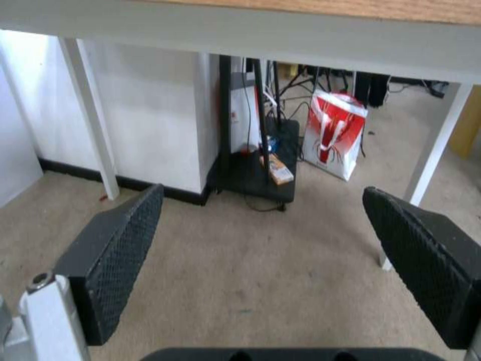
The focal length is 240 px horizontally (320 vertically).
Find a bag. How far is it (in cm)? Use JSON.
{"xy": [336, 119], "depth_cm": 124.3}
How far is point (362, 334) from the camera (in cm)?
76.3
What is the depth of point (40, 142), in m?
1.23
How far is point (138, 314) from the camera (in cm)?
78.9
